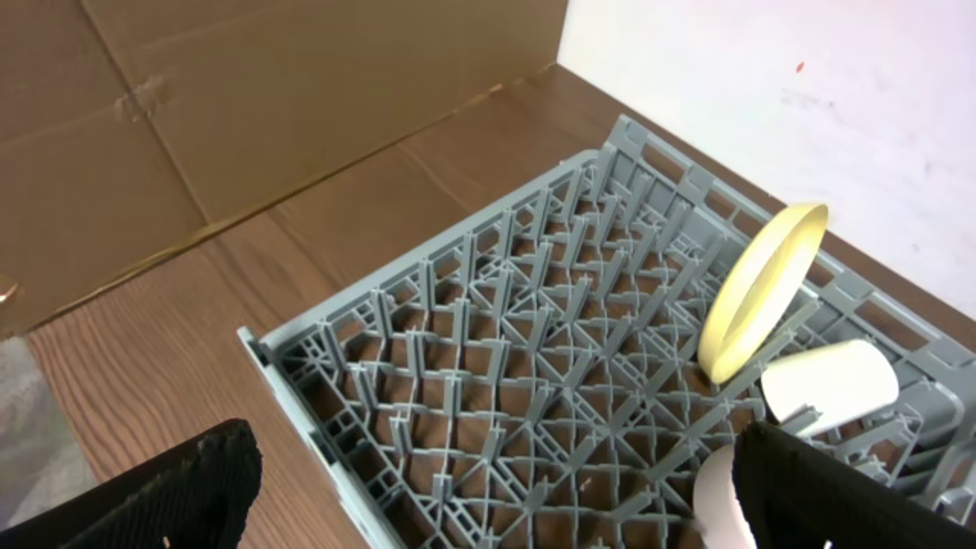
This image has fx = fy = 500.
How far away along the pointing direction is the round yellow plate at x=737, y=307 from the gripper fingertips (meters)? 0.267
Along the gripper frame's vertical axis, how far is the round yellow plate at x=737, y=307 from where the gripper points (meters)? down: 0.121
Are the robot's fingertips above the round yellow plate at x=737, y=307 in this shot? no
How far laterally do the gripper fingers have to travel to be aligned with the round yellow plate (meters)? right: 0.193
